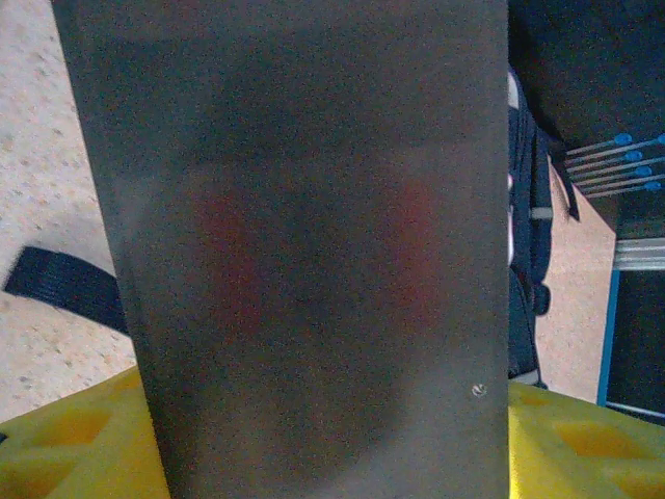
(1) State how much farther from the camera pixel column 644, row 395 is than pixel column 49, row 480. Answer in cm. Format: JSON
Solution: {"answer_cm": 55.7}
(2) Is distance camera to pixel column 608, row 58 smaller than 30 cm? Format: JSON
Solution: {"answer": false}
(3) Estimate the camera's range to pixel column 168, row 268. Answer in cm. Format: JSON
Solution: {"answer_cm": 6.2}
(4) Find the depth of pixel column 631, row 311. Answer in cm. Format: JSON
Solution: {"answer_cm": 67.8}
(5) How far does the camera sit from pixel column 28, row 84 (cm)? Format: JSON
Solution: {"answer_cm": 21.1}
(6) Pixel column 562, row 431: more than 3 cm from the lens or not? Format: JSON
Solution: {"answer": true}
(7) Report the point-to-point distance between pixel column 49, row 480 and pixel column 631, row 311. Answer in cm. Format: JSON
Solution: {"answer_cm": 83.1}
